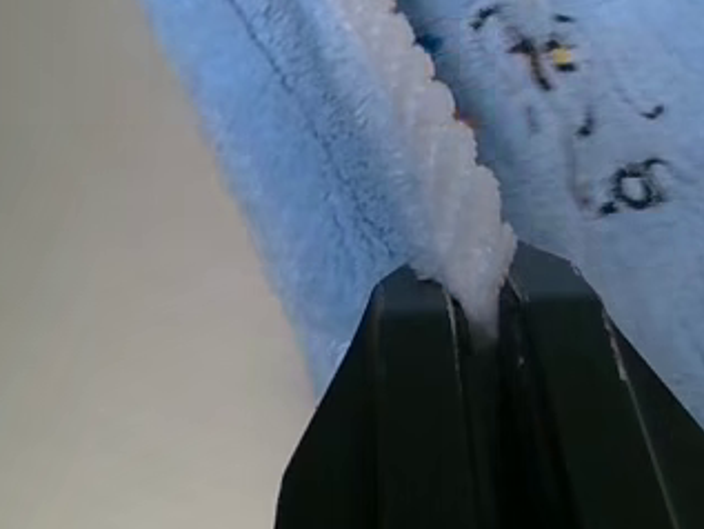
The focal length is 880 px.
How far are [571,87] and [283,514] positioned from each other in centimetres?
11.2

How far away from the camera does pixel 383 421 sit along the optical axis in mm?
65

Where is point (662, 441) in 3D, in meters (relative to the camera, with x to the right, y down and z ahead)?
(0.023, 0.013, 0.065)

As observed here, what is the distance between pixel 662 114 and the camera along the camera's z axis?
15.4 cm

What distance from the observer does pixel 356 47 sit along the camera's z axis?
0.096m

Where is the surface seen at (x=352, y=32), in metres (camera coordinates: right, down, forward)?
(0.000, -0.026, 0.097)

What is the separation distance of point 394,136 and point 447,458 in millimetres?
39

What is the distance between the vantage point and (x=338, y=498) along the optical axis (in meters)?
0.064

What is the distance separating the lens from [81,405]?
149 mm

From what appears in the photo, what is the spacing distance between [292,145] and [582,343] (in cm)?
7.2

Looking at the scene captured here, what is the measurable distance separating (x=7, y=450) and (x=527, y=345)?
10.6 centimetres

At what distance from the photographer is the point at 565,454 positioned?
0.202 feet

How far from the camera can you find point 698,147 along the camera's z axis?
0.499 ft

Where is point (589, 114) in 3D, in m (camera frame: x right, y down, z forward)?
(0.042, -0.026, 0.152)

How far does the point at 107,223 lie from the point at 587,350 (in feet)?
0.351

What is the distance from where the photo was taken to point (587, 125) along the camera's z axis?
151 mm

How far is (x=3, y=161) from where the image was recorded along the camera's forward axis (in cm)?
16.3

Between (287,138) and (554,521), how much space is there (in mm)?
84
